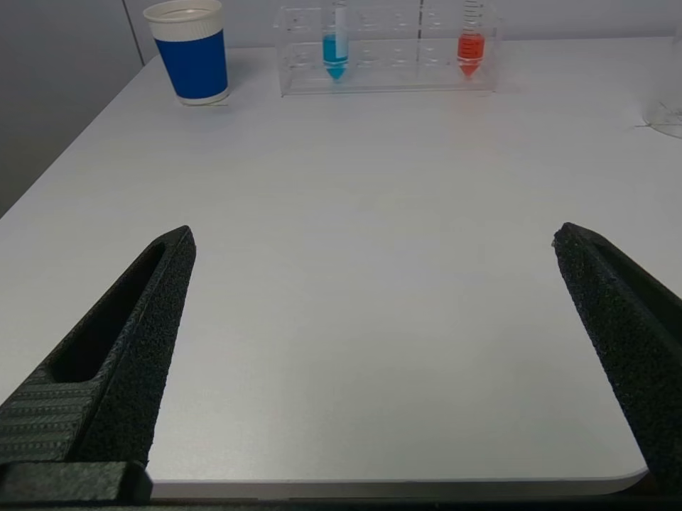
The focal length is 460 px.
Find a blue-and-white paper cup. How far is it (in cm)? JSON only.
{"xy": [202, 66], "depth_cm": 47.2}
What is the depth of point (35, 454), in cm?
6.2
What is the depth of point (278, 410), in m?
0.230
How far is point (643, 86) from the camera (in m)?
0.511
